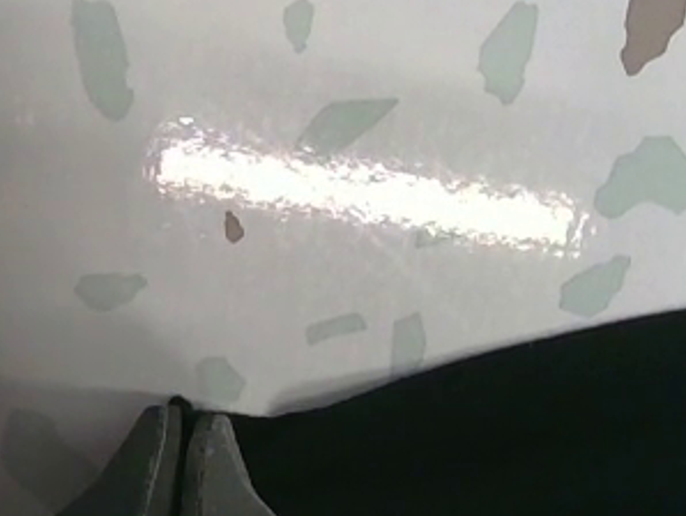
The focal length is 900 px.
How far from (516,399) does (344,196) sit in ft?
0.162

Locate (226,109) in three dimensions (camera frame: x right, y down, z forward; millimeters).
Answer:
(-19, -24, 147)

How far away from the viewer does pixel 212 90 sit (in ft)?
0.478

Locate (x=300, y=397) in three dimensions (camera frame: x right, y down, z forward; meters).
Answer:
(-0.008, 0.024, 0.156)

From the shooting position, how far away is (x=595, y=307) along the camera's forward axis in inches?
6.71

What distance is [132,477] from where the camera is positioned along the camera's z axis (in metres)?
0.106

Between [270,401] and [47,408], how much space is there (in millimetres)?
38

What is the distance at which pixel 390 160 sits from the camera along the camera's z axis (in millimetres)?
156

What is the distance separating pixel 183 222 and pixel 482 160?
53 millimetres

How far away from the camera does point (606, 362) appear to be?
17.2cm

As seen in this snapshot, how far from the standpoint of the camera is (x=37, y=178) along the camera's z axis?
0.139 meters

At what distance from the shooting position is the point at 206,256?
14.8 cm

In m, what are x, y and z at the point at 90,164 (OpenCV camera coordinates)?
(-0.041, -0.015, 0.141)

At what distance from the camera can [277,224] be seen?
15.1 centimetres

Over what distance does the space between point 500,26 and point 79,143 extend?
0.074 meters

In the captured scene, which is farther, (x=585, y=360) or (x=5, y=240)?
(x=585, y=360)

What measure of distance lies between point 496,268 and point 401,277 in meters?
0.018

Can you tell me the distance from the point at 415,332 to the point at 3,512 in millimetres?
77

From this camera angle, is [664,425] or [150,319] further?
[664,425]

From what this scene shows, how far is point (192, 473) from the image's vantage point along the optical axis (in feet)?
0.364
